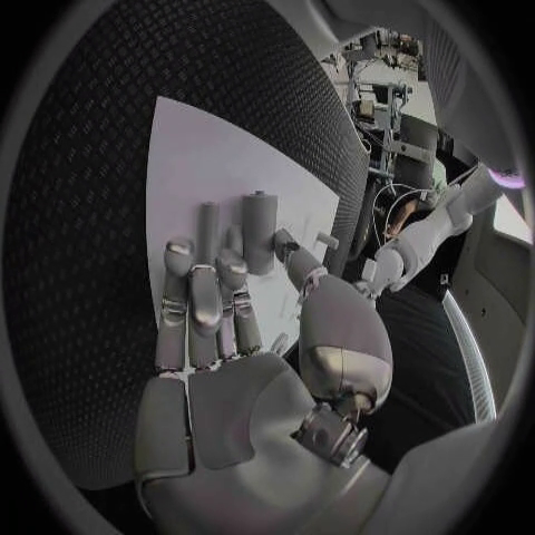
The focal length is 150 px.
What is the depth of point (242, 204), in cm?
14.2
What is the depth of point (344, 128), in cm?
26.4
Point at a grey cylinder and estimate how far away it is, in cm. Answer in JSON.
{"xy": [259, 231], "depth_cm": 13.8}
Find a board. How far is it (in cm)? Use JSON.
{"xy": [184, 156], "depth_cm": 9.1}
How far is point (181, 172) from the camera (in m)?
0.094
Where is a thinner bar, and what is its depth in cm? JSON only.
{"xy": [210, 223], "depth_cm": 11.1}
